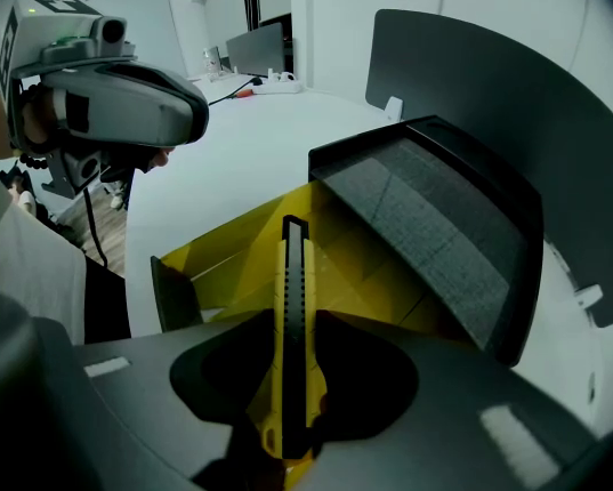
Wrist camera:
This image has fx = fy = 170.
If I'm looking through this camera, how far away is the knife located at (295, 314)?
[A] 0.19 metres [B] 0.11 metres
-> B
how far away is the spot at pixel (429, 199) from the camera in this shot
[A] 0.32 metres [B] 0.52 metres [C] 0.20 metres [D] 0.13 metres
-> D
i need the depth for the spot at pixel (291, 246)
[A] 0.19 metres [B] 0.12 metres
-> B
